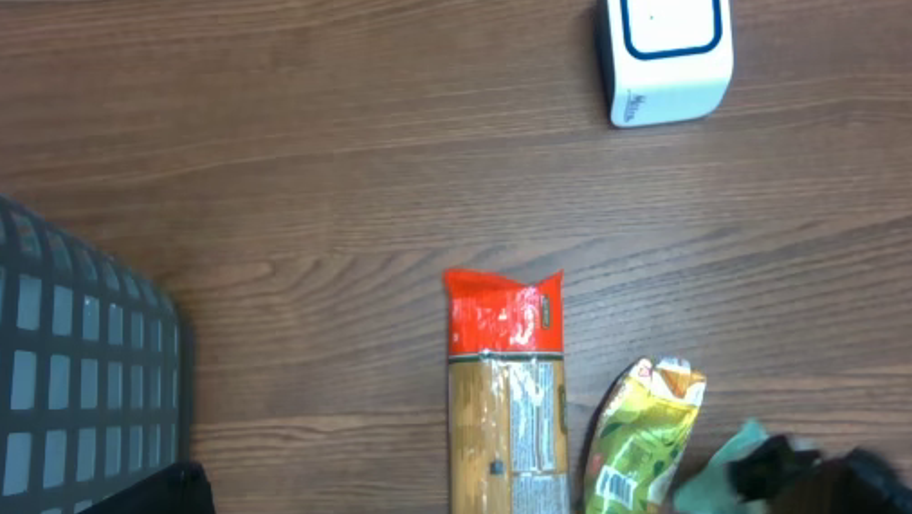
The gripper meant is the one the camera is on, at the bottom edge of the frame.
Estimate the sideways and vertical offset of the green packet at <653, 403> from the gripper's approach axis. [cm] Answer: Right by 10.0 cm, down by 17.8 cm
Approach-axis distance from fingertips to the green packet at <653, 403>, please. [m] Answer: 0.260 m
